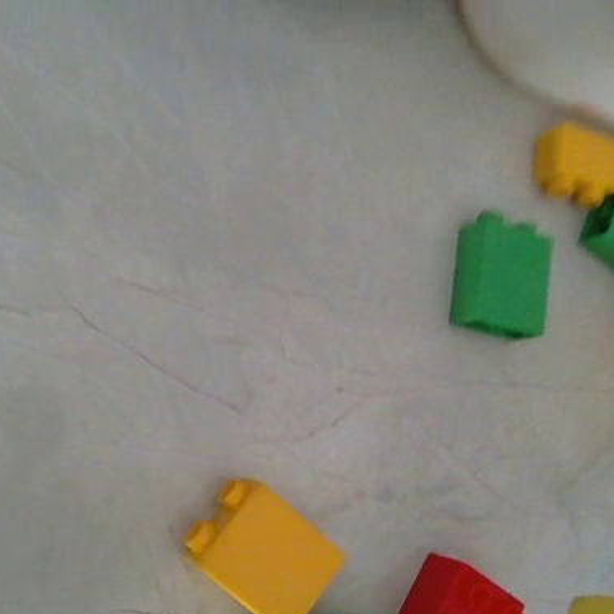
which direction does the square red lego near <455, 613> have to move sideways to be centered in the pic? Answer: left
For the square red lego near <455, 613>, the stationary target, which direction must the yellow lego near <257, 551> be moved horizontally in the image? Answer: right
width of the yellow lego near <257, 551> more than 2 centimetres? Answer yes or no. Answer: yes
